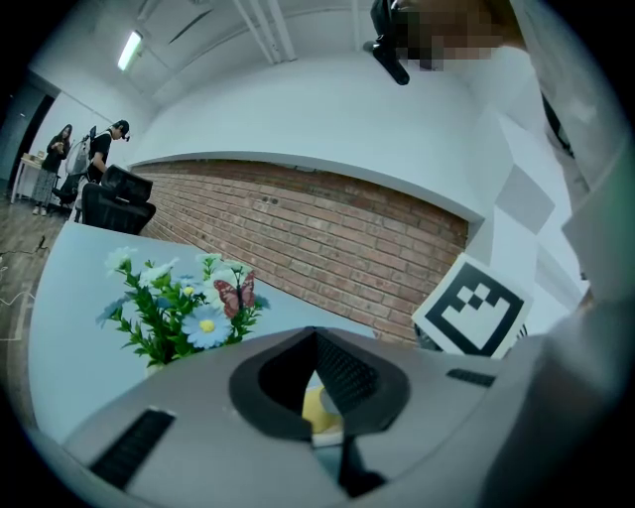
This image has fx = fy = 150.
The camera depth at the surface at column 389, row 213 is 69 cm.
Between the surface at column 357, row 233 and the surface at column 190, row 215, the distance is 124 cm.
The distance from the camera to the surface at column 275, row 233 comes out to 79 cm.
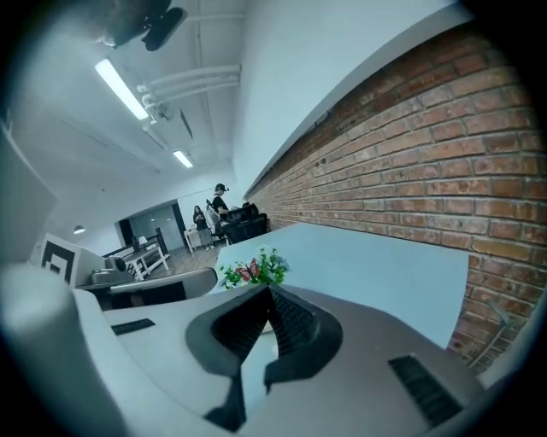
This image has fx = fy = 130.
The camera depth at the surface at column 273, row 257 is 30 cm.
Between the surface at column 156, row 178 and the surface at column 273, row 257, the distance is 553 cm.
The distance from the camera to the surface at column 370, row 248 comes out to 46 cm.
